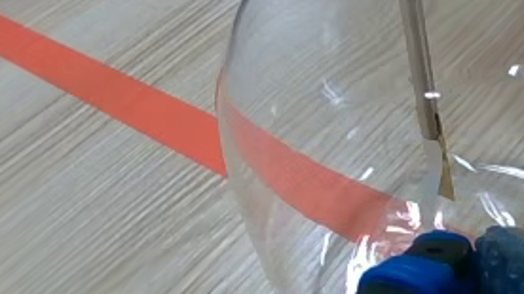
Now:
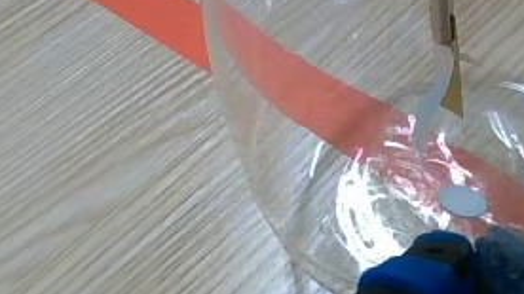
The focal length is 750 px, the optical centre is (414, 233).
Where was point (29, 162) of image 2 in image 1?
[62, 269]
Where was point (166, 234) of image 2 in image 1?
out of view
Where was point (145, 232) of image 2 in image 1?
out of view
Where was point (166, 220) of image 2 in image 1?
out of view
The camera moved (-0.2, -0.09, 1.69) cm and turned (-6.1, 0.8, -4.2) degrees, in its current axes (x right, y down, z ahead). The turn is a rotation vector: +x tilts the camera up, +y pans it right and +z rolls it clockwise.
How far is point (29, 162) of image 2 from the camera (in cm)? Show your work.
Same point in image 1: (62, 269)
Lens distortion: small
Corrected for the turn = (62, 269) rotated by (6.1, -0.8, 4.2) degrees = (50, 163)
Disparity in x = 50 - 29 = 21 px
Pixels from centre = 50 - 414 = -364 px
Depth = (focal length * move right - pixels from centre * move ahead) / disparity = (750 * (-0.2) - (-364) * 1.69) / 21 = (-150 - (-615.16)) / 21 = 465.16 / 21 = 22.2 cm
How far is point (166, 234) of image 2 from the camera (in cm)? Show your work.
Same point in image 1: out of view, so can't triangulate
Depth by eye: about 19.2 cm
